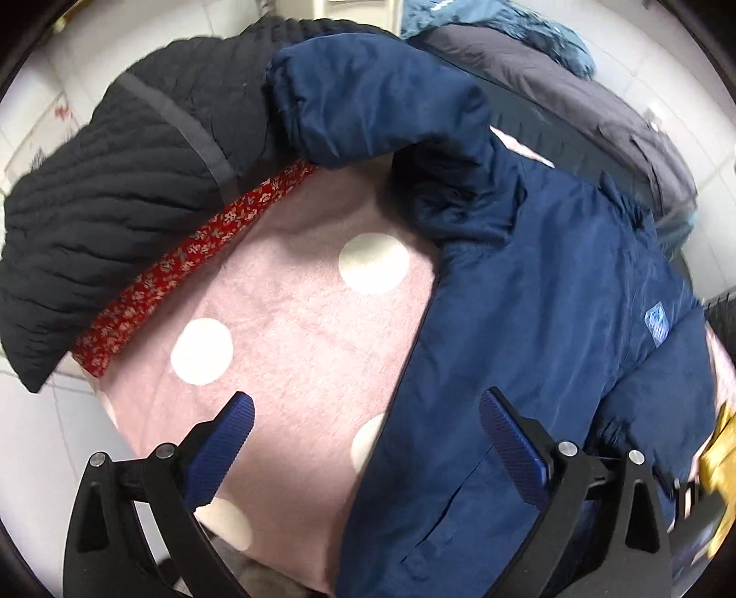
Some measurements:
Is the gap between the camera and the navy padded jacket at (552, 331) smaller than 0.5 m? Yes
